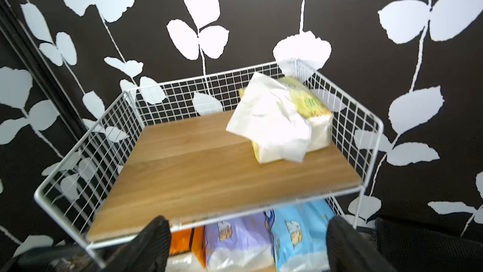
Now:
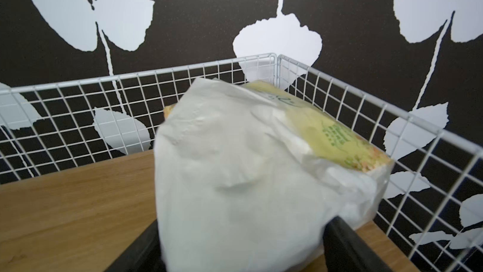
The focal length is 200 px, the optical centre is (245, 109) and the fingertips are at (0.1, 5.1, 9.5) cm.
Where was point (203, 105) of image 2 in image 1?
[255, 88]
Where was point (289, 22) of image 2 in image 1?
[307, 36]
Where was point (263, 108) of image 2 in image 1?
[277, 90]
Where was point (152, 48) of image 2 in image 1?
[227, 56]
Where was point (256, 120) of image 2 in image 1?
[272, 95]
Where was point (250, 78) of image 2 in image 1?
[285, 73]
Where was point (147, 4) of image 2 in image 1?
[225, 33]
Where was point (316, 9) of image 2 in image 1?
[325, 27]
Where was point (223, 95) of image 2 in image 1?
[262, 83]
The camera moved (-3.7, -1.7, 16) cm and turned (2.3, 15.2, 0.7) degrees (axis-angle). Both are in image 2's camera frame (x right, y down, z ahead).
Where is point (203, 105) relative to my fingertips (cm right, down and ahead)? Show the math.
In image 1: (255, 88)
Lens distortion: small, but non-square pixels can throw off triangulation
Depth ≈ 11.5 cm
Right of the camera = (x - centre x) · depth / focal length = (203 - 245) · 11.5 / 200 = -2.4 cm
Down from the camera = (y - centre y) · depth / focal length = (105 - 109) · 11.5 / 200 = -0.2 cm
Offset = (right, down, depth) - fingertips = (-2.4, -0.2, 11.5) - (0.1, 5.1, 9.5) = (-2.5, -5.3, 2.0) cm
Between the fingers? no
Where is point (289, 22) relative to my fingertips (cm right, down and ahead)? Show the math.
In image 1: (307, 36)
Lens distortion: small
Corrected for the turn = (307, 36) rotated by (-2.3, -15.2, -0.7) degrees = (251, 48)
Shift in x = 251 - 289 = -38 px
Pixels from centre = 251 - 245 = 6 px
Depth = (focal length · move right - pixels from centre · move ahead) / shift = (200 · (-3.7) - 6 · 16) / (-38) = (-740 - 96) / (-38) = -836 / (-38) = 22.0 cm
Right of the camera ≈ 4.8 cm
Down from the camera ≈ -8.9 cm
Offset = (right, down, depth) - fingertips = (4.8, -8.9, 22.0) - (0.1, 5.1, 9.5) = (4.7, -14.0, 12.5) cm
Between the fingers? no
